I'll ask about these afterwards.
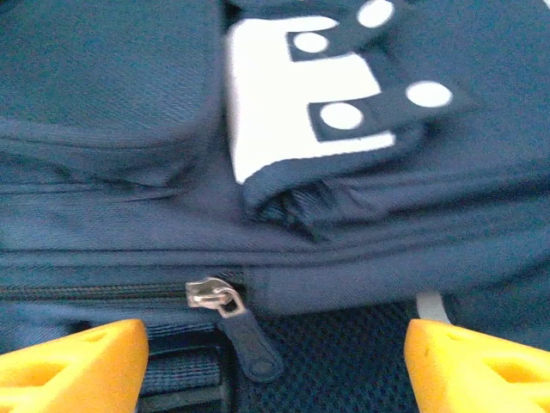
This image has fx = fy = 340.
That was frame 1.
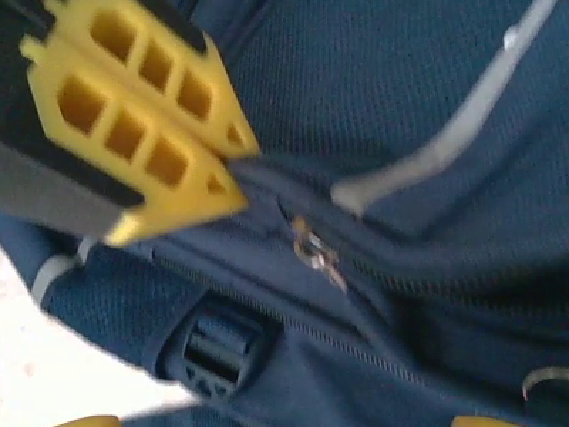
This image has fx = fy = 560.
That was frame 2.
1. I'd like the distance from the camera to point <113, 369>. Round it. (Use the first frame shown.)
About 0.08 m.
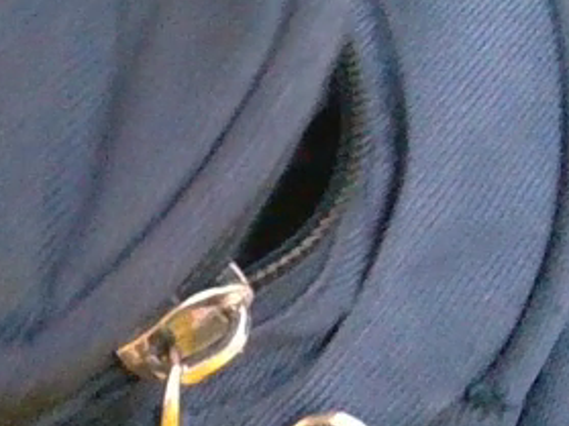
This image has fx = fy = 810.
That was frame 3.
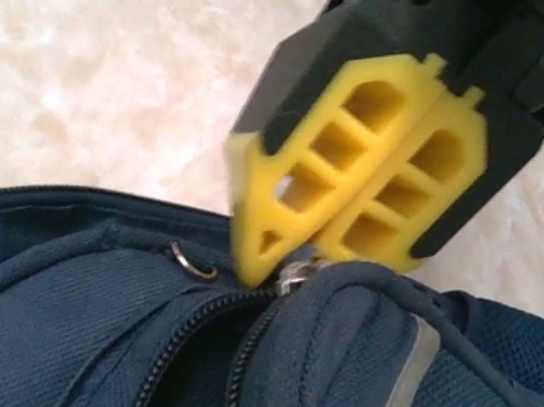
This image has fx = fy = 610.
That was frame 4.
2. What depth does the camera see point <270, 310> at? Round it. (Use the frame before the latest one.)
About 0.09 m.
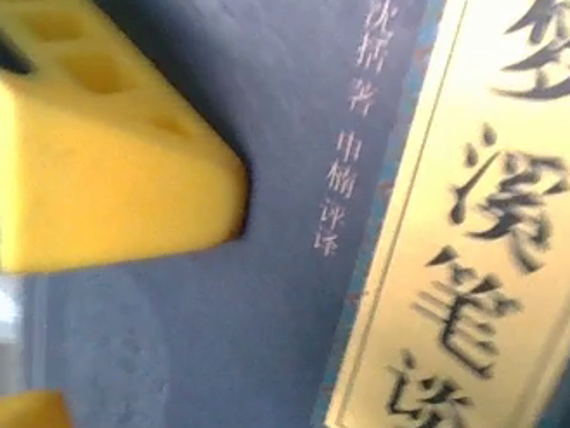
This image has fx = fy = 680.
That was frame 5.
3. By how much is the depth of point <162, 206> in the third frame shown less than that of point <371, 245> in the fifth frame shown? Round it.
0.03 m.
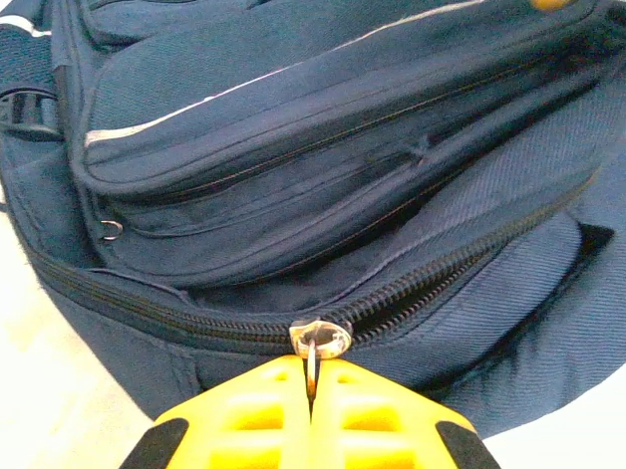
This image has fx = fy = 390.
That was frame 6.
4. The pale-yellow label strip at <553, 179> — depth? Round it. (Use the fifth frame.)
About 0.08 m.
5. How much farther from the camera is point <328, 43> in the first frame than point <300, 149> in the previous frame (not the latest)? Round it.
0.06 m.
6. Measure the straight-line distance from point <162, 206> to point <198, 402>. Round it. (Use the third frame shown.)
About 0.03 m.
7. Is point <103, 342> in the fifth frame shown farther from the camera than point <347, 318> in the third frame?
Yes.
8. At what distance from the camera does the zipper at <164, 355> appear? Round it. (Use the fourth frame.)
About 0.12 m.
